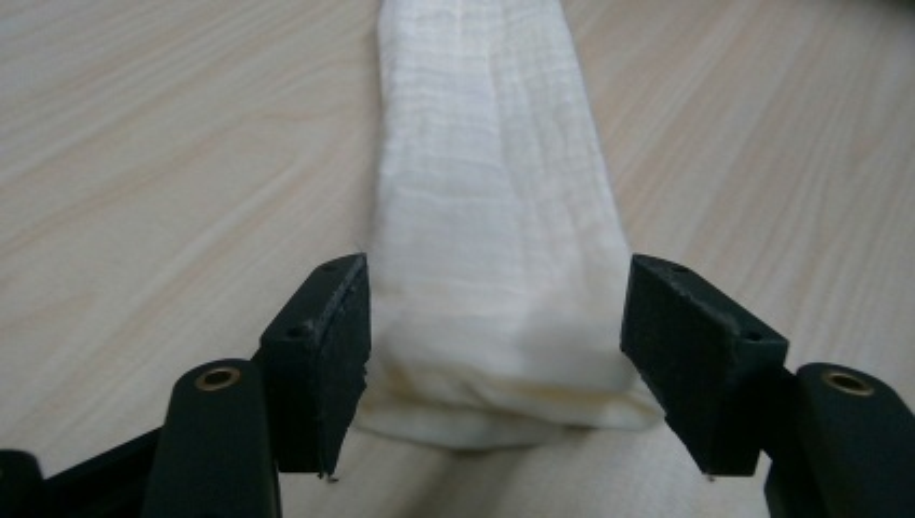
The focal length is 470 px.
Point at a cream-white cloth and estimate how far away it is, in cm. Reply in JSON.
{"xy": [499, 367], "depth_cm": 13.3}
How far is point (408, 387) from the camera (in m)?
0.129
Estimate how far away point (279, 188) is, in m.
0.157
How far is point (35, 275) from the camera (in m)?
0.135
